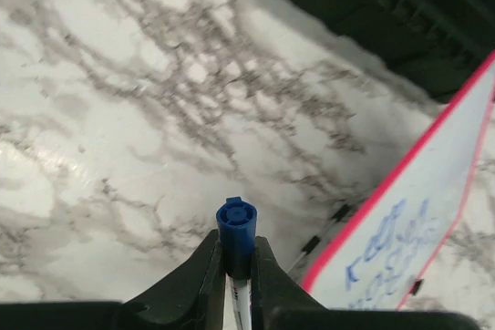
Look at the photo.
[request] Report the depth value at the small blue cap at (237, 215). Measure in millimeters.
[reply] 115
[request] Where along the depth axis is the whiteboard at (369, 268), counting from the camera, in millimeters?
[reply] 313
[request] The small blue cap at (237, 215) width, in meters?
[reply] 0.012
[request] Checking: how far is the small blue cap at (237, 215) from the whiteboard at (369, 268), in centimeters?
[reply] 23.3
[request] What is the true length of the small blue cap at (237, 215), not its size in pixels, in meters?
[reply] 0.020
